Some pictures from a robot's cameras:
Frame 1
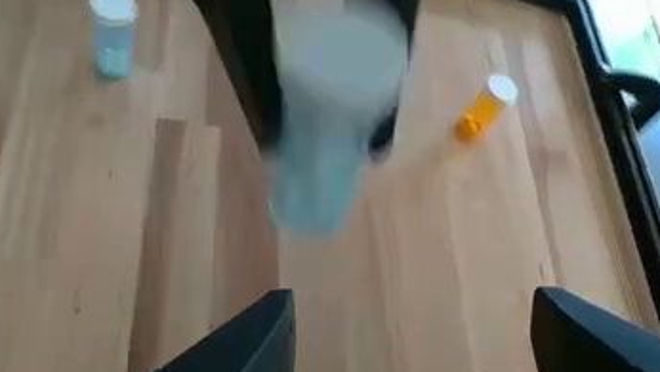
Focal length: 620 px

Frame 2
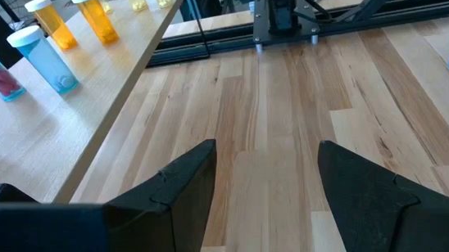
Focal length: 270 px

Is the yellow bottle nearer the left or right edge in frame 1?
right
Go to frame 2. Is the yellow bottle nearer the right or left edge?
left
